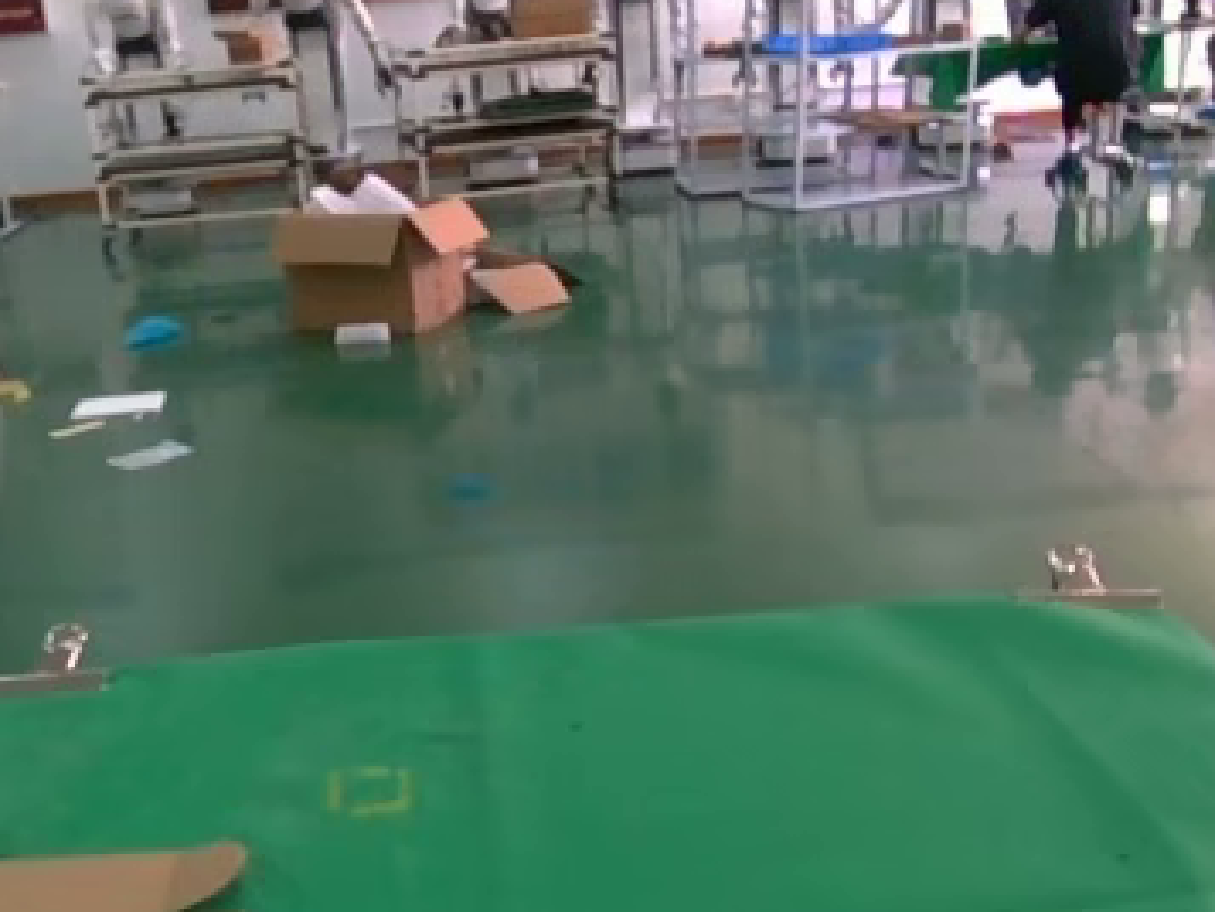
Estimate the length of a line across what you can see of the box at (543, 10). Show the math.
Actual size ≈ 40.8 cm
Edge pixels: (511, 13), (593, 8)
Apparent size = √((593 - 511)² + (13 - 8)²) = 82 px
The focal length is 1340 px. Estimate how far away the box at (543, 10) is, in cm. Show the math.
Distance = focal length × actual size / apparent size = 1340 × 40.8 / 82 = 666.7 cm
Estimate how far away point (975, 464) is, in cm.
326.9
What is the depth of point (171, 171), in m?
6.781
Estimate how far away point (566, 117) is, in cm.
679.2
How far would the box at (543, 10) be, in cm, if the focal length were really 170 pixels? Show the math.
Distance = focal length × actual size / apparent size = 170 × 40.8 / 82 = 84.6 cm
